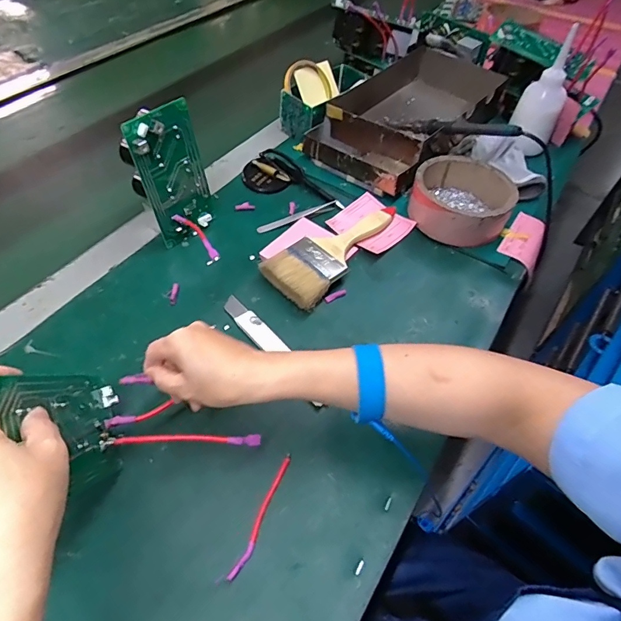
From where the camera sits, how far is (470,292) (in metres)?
0.498

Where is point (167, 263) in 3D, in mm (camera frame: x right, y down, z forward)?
(-167, -56, 499)

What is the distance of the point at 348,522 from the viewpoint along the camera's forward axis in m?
0.355

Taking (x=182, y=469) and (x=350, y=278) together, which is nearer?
(x=182, y=469)

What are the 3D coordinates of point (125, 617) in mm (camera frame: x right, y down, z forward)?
(-128, 211, 310)

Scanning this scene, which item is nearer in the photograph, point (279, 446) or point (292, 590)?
point (292, 590)

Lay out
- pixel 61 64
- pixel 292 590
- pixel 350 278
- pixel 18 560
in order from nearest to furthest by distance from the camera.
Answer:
pixel 18 560, pixel 292 590, pixel 350 278, pixel 61 64

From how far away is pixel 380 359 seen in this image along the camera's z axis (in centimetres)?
32.3

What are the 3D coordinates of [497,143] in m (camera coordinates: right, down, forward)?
(0.256, -0.229, 0.589)

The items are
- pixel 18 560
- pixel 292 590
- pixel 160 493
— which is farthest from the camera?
pixel 160 493

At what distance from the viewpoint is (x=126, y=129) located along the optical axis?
0.410m

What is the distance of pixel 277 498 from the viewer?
14.19 inches

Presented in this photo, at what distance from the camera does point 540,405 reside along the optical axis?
29.3 cm

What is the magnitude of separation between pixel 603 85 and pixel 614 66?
0.044 metres

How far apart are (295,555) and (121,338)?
257 millimetres

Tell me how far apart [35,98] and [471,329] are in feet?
2.573

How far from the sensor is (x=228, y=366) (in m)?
0.319

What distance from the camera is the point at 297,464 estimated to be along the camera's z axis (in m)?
0.376

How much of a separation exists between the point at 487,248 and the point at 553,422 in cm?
29.7

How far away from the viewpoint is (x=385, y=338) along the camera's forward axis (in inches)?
18.23

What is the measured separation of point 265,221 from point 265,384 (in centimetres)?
28.8

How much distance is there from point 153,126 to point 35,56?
0.616m

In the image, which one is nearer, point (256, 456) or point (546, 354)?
point (256, 456)
